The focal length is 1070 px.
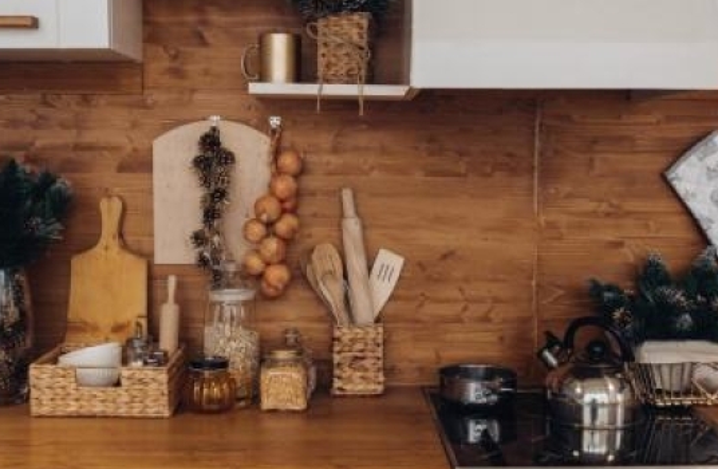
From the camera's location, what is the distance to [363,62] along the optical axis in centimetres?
229

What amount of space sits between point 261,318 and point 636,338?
0.88 meters

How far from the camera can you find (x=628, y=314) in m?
2.41

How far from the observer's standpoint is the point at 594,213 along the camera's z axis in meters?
2.61

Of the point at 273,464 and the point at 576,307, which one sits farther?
the point at 576,307

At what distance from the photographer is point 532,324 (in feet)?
8.54

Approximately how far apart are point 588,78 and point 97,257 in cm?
123

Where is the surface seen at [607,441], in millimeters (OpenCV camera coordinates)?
(495, 412, 2118)

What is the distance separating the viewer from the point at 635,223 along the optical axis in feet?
8.57

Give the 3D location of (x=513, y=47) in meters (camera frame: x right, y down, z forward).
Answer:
(0.30, -0.36, 2.05)

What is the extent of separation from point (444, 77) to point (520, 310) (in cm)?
78

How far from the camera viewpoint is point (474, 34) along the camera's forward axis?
2052 millimetres

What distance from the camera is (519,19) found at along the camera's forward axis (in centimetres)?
207

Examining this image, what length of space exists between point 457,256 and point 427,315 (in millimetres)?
160

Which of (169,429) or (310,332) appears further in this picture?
(310,332)

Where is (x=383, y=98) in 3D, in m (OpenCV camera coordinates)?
(0.06, -0.31, 2.39)

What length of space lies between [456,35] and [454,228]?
0.66m

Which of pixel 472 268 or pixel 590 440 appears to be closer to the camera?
pixel 590 440

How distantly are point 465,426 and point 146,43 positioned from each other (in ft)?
3.81

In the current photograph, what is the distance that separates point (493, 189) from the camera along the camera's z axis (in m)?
2.59

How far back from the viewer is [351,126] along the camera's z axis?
2571mm
